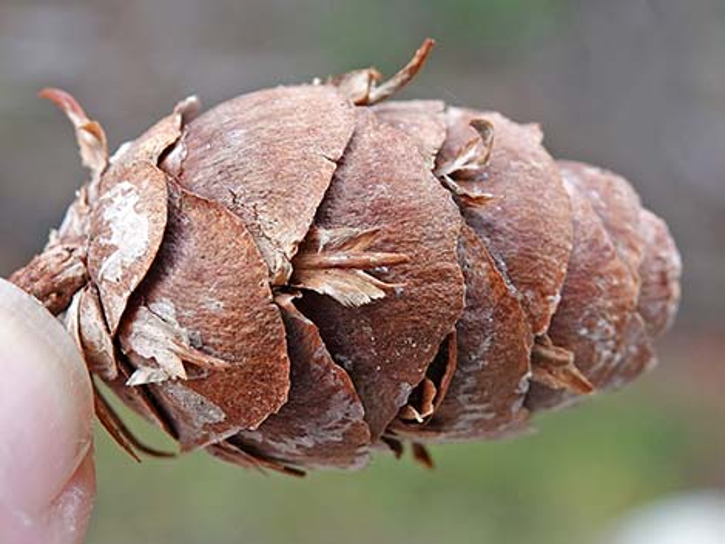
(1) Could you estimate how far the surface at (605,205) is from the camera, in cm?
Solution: 15.6 centimeters.
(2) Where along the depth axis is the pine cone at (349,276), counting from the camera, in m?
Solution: 0.137 meters.
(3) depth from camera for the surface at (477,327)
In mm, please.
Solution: 143 millimeters.
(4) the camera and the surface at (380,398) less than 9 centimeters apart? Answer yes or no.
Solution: No.
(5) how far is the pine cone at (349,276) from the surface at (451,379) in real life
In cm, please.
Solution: 1.4 centimeters.
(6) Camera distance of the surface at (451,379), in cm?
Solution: 14.4 centimeters.
